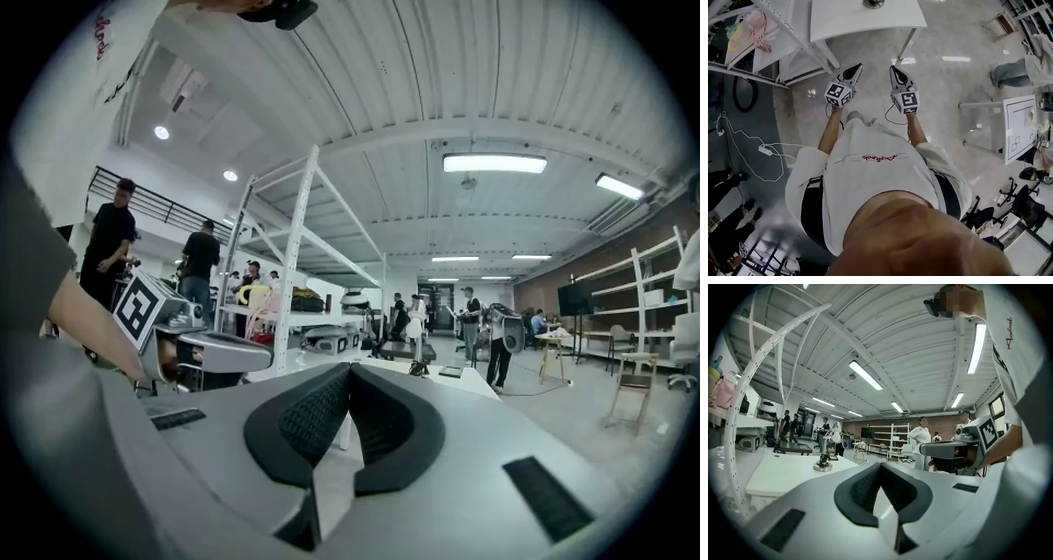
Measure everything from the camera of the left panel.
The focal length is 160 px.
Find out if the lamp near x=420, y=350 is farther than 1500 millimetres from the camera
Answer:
no
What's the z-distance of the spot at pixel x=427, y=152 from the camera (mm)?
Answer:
The depth is 1553 millimetres.
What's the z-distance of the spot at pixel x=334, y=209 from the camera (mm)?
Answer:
The spot at pixel x=334, y=209 sits about 1262 millimetres away.
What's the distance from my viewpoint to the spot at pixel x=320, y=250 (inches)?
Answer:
I'd say 42 inches.
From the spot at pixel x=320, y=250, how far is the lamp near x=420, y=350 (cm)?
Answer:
It's about 82 centimetres.
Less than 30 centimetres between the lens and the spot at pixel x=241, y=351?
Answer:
yes
